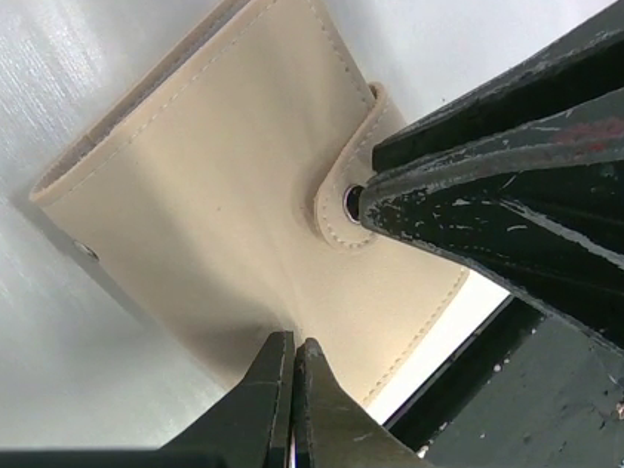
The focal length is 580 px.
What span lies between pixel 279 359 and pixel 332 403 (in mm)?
27

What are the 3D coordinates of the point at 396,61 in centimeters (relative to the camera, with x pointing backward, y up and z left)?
(-17.4, 5.0, -2.4)

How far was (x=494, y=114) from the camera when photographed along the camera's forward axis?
0.413 feet

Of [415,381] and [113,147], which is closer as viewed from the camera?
[113,147]

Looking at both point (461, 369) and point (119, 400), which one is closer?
point (119, 400)

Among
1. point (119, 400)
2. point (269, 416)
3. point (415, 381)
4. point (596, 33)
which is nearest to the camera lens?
point (269, 416)

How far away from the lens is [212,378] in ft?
0.498

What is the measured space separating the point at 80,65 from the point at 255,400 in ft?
0.261

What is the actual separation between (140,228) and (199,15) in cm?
5.3

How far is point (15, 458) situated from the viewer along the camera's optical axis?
0.106 feet

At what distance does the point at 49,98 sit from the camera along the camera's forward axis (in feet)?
0.395

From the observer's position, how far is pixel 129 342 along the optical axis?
0.137m

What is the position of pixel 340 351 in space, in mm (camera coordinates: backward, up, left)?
(-159, -33, -8)

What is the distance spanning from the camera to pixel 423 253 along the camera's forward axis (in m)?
0.169

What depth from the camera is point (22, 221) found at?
4.72 inches

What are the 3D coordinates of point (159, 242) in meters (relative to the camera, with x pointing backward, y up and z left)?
(-0.125, -0.002, 0.033)

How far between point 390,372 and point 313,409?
0.268 ft

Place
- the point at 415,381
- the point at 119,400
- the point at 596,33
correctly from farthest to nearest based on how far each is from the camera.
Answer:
1. the point at 415,381
2. the point at 119,400
3. the point at 596,33

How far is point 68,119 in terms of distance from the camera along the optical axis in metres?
0.123

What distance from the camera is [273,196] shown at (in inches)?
5.49

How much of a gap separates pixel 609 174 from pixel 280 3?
7.7cm

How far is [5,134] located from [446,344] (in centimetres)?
15.5

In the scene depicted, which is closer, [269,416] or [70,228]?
[269,416]
